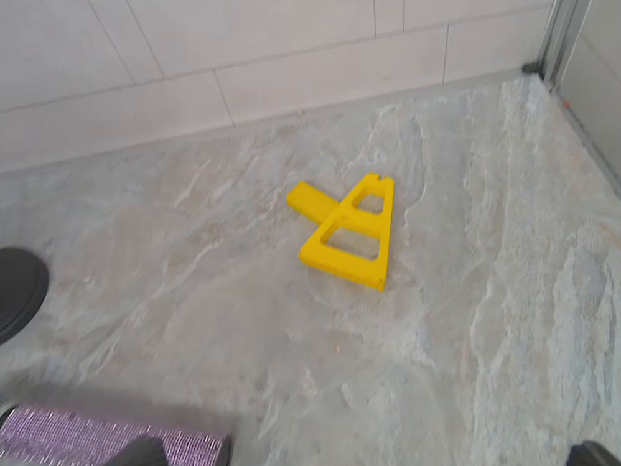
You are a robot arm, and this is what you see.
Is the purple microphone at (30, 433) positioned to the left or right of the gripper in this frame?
Left.
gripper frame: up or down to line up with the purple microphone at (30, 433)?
Down.
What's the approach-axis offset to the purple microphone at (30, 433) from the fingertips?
18.7 cm.
